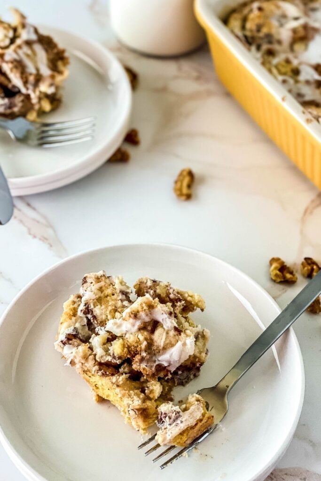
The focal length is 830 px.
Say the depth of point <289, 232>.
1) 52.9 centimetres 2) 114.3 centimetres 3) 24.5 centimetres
1)
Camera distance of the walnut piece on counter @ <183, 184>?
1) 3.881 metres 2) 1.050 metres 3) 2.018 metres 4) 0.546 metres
4)
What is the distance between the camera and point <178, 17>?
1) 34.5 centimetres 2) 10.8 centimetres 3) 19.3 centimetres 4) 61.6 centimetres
4)
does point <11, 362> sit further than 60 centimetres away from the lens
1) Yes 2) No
2)
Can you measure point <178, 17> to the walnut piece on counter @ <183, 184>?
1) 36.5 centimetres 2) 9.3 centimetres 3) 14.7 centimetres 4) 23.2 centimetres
3)
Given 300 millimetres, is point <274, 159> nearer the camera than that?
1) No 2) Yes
1)
